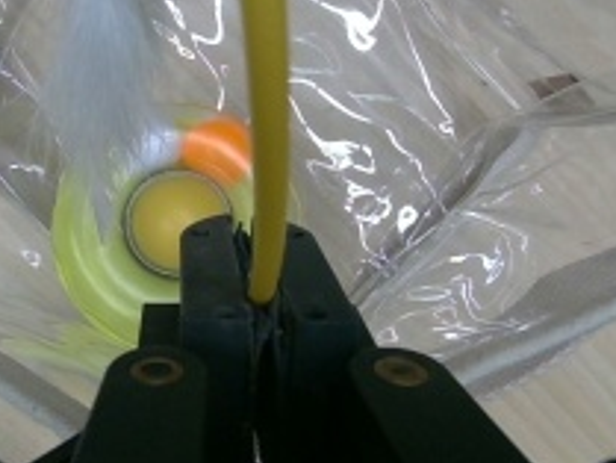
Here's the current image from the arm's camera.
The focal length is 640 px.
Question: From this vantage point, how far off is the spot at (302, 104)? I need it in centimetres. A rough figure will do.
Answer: 29

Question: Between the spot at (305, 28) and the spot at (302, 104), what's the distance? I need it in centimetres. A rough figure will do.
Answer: 3

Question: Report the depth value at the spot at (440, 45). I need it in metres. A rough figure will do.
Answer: 0.31

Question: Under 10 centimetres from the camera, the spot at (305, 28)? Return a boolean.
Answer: False

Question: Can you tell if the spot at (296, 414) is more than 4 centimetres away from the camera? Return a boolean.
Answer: True

